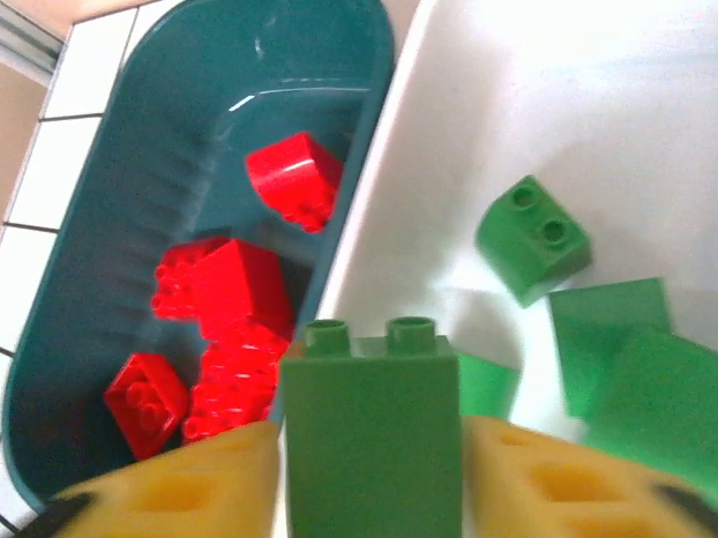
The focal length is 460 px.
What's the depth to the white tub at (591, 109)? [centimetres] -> About 18.1 cm
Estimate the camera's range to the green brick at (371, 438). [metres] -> About 0.076 m
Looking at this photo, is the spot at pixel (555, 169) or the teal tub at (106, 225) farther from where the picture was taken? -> The teal tub at (106, 225)
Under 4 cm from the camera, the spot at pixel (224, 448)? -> No
